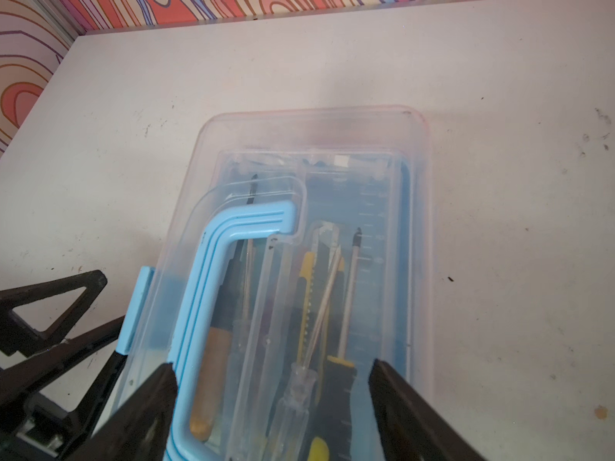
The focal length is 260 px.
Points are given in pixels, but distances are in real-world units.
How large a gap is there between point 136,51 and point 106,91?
0.090m

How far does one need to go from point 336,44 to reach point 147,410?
1.330 feet

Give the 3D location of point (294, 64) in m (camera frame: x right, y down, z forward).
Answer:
(-0.020, -0.211, 0.349)

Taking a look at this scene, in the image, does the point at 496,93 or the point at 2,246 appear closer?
the point at 496,93

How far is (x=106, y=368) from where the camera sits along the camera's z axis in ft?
0.474

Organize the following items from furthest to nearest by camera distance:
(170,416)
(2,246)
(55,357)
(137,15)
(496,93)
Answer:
1. (137,15)
2. (2,246)
3. (496,93)
4. (55,357)
5. (170,416)

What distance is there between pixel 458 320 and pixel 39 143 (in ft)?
2.101

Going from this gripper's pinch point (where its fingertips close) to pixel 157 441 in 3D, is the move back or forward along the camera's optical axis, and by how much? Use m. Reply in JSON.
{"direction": "back", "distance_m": 0.020}

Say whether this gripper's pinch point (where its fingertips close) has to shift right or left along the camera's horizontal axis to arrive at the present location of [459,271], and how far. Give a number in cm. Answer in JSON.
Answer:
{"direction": "right", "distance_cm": 14.0}

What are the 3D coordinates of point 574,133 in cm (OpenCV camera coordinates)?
(23.0, -8.0, 26.5)

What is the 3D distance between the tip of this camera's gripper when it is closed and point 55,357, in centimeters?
12.1

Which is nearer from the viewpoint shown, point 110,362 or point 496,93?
point 110,362

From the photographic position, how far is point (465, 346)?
21.7cm

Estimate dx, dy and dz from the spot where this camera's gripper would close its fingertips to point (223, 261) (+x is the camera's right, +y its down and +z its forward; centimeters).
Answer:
(-2.9, -3.5, 3.7)

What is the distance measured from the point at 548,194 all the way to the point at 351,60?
24.2cm

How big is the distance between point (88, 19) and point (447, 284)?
2.561ft

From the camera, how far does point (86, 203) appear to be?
32.1 cm

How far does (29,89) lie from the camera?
454 millimetres

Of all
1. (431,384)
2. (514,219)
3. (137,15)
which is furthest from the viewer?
(137,15)

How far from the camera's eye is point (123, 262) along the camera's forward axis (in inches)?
11.08

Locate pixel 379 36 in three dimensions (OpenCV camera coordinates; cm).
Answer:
(8.8, -23.0, 34.2)

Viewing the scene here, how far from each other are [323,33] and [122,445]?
435 millimetres

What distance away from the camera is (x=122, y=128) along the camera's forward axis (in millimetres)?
362

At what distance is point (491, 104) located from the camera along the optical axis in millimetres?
287

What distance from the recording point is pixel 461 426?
0.660 ft

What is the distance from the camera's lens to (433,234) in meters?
0.249

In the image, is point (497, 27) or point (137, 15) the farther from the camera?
point (137, 15)
